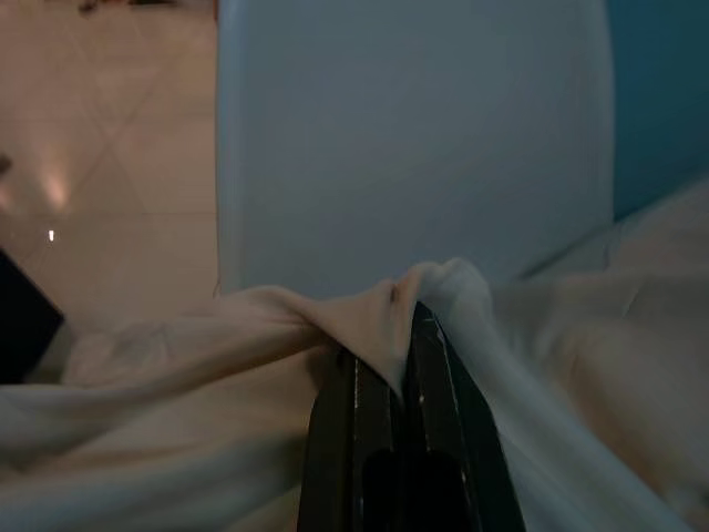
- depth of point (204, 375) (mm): 112
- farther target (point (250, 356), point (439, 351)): point (250, 356)
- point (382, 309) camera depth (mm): 91
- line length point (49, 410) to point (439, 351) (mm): 96
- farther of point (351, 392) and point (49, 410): point (49, 410)
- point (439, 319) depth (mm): 101
